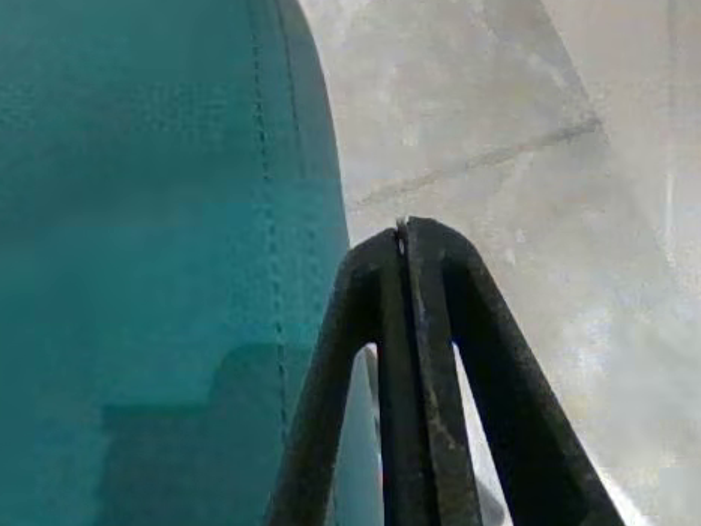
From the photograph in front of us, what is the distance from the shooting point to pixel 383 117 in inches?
38.69

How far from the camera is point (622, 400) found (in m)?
0.772

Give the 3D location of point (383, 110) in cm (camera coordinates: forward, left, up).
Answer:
(98.8, -3.1, 15.4)

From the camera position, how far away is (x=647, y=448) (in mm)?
747

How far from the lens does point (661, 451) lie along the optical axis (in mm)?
743

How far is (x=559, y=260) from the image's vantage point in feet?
2.786

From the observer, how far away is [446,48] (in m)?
1.004

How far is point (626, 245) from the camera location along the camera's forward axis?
0.839m

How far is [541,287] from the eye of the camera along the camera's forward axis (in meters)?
0.840

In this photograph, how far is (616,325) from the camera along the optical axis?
805 millimetres
